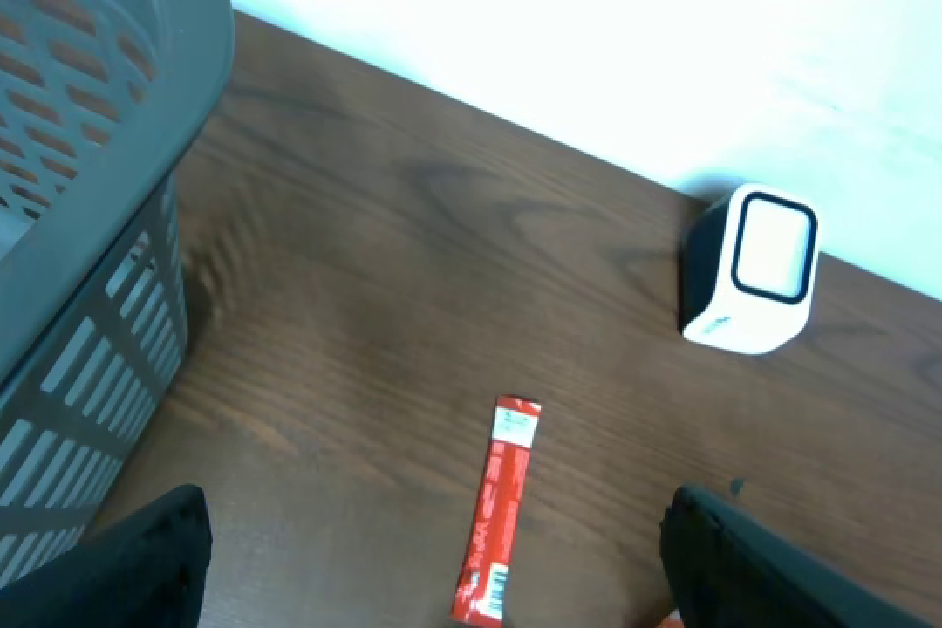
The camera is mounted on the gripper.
(1) What advance is still needed to bring the fingertips level with the basket seen at 44,96? Tell me briefly.
Solution: The basket seen at 44,96: 19.4cm.
(2) you need to point at the basket seen at 44,96 - up or down in your camera picture? Answer in a sentence.
Solution: Head up to aim at the basket seen at 44,96.
(3) Work out how far left or right the white barcode scanner seen at 750,250 is from the claw. Tell me briefly.
Solution: About 25.3cm to the right, I think.
